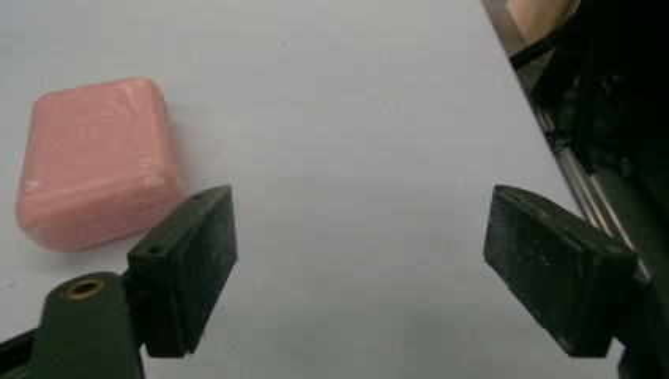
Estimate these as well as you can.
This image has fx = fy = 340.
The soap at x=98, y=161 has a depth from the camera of 5.0 in.
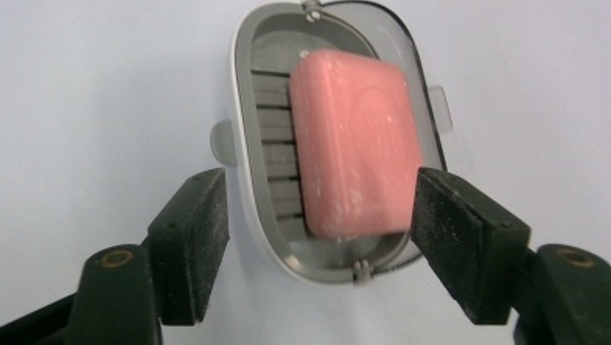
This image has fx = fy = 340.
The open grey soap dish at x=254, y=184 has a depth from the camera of 4.9 in.
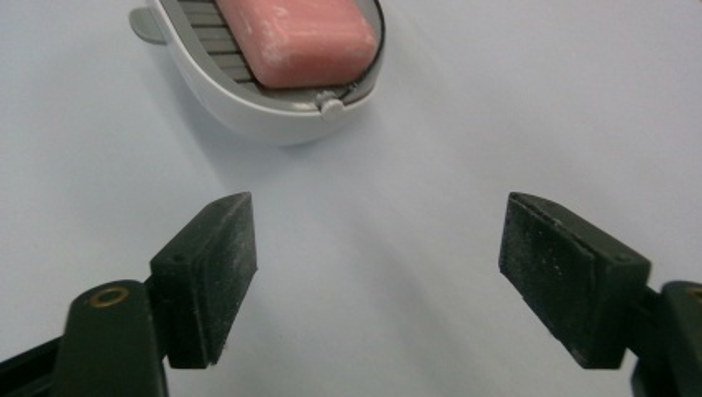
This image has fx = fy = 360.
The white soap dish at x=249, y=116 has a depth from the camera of 5.2 in.
